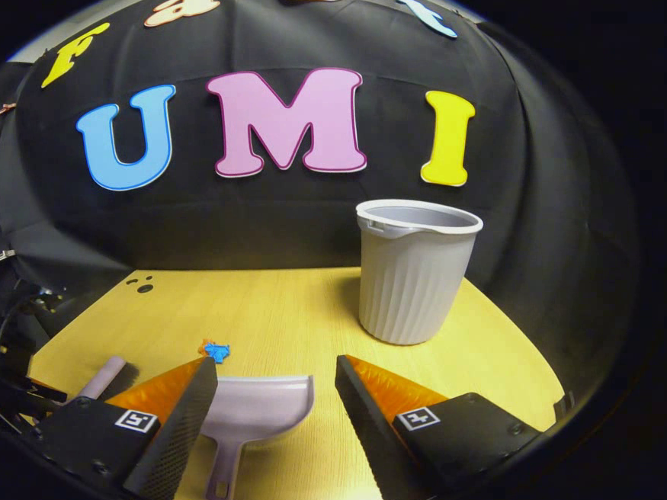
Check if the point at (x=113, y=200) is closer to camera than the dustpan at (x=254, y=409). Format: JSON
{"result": false}
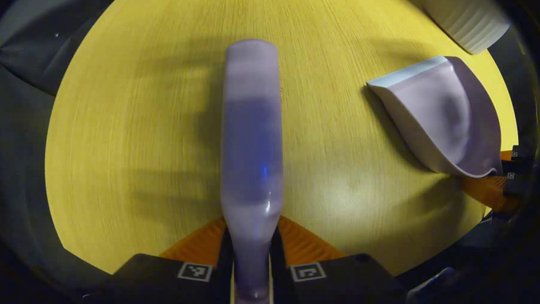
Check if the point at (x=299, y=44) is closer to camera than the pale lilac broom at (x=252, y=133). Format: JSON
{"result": false}
